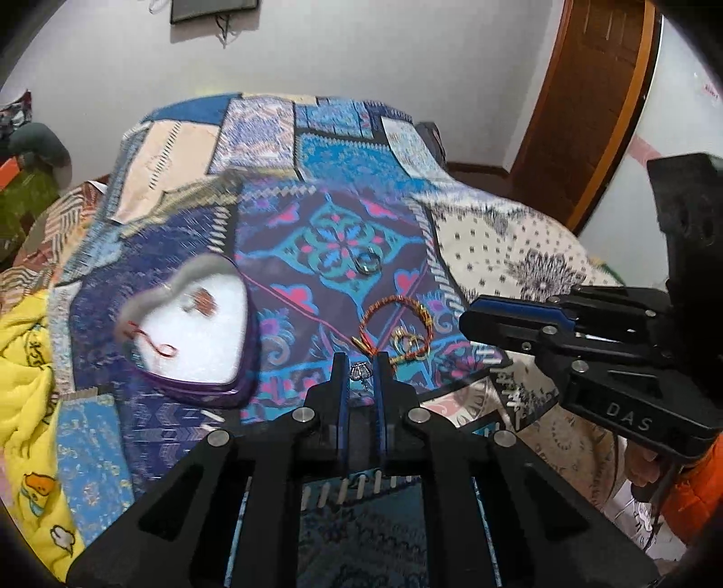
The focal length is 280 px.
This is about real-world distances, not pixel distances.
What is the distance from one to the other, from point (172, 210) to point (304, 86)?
3.931ft

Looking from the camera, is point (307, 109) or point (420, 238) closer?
point (420, 238)

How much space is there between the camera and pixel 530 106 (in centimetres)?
144.1

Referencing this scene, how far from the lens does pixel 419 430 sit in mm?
73

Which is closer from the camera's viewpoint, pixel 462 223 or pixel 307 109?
pixel 462 223

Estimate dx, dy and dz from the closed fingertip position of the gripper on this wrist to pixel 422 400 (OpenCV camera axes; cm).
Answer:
(4.1, 3.9, 4.3)

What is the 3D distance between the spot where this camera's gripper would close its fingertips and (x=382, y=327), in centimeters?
7.6

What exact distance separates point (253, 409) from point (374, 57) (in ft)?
5.09

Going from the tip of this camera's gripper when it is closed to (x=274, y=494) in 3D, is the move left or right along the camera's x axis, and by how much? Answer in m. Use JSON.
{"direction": "left", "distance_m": 0.020}

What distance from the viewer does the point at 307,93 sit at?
1112 mm

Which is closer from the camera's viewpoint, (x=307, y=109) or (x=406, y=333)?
(x=406, y=333)

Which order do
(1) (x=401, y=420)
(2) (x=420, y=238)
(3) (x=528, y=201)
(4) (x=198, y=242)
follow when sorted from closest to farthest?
(1) (x=401, y=420)
(4) (x=198, y=242)
(2) (x=420, y=238)
(3) (x=528, y=201)

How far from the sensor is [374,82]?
1.17 meters

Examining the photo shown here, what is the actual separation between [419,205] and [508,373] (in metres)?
0.20

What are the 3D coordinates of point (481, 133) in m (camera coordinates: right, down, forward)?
(0.857, -1.137, 1.629)

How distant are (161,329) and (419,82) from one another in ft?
5.52

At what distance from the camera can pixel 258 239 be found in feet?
0.75

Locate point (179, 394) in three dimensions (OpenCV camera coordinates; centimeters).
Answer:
(-10.8, 6.1, 12.9)

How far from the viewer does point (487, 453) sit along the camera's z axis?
0.06m

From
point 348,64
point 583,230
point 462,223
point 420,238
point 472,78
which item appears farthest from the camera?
point 472,78

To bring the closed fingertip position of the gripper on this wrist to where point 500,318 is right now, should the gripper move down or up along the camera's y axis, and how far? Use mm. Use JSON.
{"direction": "up", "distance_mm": 22}

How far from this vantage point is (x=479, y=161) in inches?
72.36

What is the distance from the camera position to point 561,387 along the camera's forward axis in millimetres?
79

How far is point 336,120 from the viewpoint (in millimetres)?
582

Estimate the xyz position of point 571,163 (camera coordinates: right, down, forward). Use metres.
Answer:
(1.358, -0.832, 1.281)

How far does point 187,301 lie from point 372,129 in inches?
24.71

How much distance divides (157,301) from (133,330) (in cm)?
2.8
